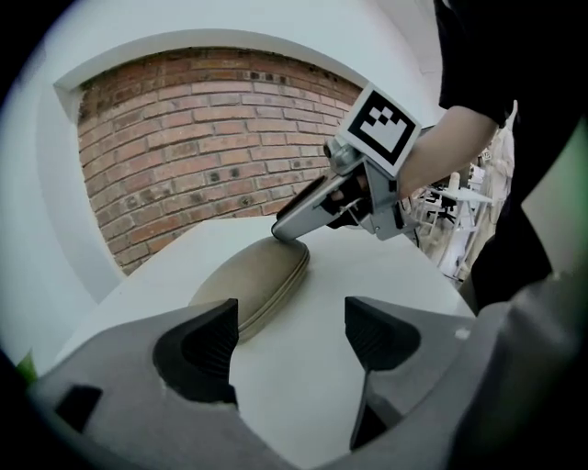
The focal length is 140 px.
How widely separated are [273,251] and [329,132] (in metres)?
0.792

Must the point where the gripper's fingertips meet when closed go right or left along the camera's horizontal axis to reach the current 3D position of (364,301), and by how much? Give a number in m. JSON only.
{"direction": "right", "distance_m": 0.033}

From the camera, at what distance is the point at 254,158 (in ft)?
1.658

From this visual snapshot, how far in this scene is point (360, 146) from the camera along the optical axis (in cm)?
9.5

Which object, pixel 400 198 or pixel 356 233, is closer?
pixel 400 198

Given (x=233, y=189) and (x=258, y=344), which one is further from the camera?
(x=233, y=189)

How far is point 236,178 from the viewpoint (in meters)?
0.497

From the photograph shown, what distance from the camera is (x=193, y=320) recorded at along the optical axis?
0.043 m

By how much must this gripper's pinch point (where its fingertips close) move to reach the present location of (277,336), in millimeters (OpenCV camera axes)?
(-23, 47, 6)

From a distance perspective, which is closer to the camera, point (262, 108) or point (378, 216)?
point (378, 216)

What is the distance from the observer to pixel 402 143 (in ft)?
0.288

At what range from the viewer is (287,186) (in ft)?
2.058

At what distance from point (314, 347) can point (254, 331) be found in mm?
59

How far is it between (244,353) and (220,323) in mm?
81

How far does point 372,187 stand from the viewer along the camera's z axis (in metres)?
0.112

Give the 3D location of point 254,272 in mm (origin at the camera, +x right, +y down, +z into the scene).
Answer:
(-39, 39, 132)

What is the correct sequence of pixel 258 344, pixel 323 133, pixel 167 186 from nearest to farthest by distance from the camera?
1. pixel 258 344
2. pixel 167 186
3. pixel 323 133

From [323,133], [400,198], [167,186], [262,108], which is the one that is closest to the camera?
[400,198]

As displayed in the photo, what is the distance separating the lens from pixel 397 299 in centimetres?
13.0

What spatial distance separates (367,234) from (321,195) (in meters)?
0.195

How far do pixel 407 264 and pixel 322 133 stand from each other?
0.739 metres

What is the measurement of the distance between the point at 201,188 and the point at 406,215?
577 mm

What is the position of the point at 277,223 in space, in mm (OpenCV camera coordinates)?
(-19, -11, 157)

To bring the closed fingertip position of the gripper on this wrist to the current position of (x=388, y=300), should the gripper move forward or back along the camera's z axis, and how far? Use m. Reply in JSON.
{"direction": "forward", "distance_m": 0.023}

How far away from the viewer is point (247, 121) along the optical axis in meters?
0.439

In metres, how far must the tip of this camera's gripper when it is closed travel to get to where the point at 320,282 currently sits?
0.072

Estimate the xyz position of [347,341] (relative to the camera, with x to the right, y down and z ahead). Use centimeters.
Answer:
(5.0, 9.9, 10.4)
